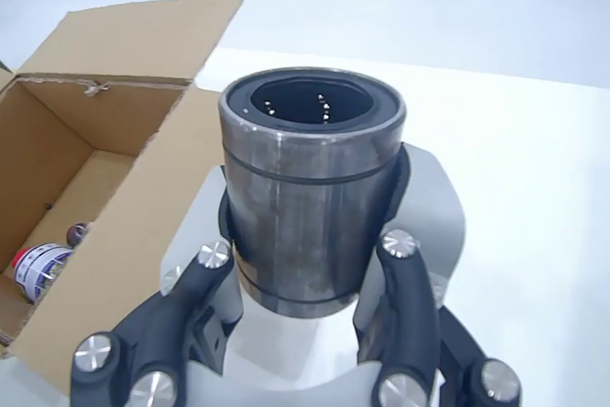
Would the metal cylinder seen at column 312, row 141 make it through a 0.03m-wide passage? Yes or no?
no

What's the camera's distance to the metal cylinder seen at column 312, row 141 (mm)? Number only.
79

